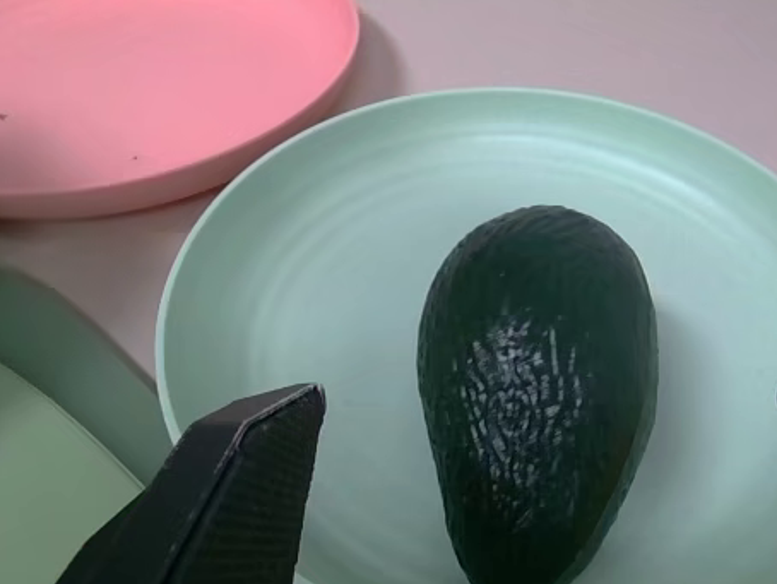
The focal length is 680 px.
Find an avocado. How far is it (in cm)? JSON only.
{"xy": [538, 396], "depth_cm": 13.8}
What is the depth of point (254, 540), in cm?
7.4
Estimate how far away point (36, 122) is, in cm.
25.6
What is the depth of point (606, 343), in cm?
14.3
